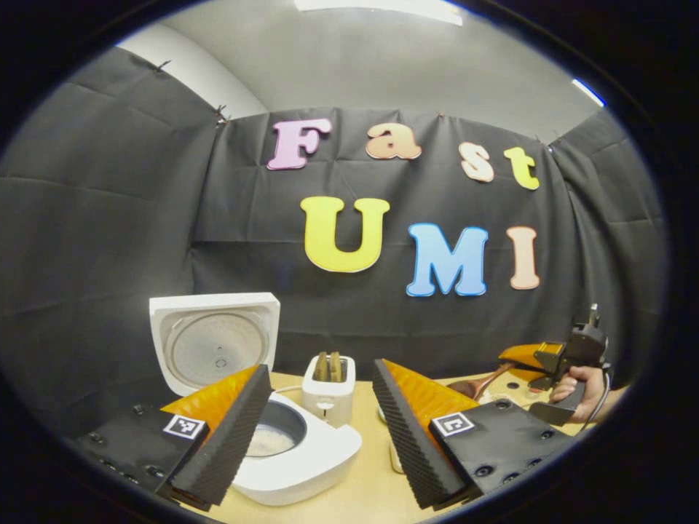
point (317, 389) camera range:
49.5 centimeters
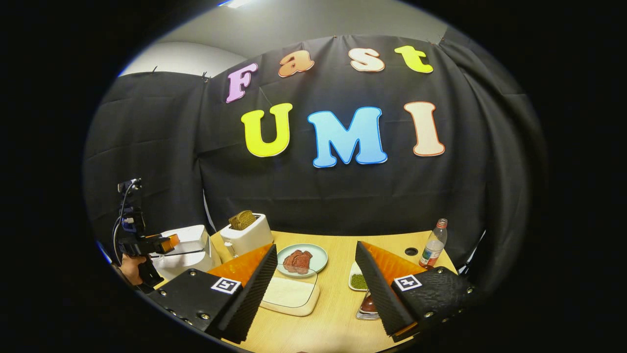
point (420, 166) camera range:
58.1 centimeters
